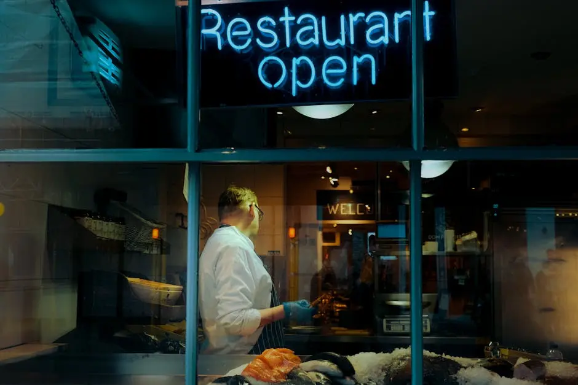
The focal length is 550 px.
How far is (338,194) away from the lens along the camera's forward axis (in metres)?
5.94

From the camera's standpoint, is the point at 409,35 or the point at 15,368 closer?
the point at 409,35

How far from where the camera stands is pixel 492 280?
6051mm

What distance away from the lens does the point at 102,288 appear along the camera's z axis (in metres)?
4.35

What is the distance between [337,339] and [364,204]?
1.82m

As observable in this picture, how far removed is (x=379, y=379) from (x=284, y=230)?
3296 millimetres

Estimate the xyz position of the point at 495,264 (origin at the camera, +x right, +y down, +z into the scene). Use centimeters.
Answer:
(226, 80, 607)

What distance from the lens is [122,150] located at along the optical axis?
250 cm

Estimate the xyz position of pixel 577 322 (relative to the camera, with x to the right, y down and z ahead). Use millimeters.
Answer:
(3035, 1364, 5820)

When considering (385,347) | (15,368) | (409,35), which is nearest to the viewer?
(409,35)

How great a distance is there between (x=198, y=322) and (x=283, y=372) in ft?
1.58

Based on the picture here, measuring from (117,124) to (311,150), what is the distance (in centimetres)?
110

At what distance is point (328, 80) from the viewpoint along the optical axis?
253 centimetres

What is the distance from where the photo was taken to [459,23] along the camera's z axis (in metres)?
2.68

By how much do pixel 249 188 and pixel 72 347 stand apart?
5.17 feet

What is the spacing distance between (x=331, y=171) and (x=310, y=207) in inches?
59.2

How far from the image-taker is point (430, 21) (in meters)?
2.48

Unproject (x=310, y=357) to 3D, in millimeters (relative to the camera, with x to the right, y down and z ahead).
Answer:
(106, 820, 2756)

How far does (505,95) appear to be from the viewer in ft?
13.4

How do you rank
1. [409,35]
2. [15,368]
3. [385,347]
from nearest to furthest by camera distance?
[409,35] < [15,368] < [385,347]

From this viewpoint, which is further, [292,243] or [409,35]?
[292,243]

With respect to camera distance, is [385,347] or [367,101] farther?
[385,347]

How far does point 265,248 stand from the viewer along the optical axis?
4.41m
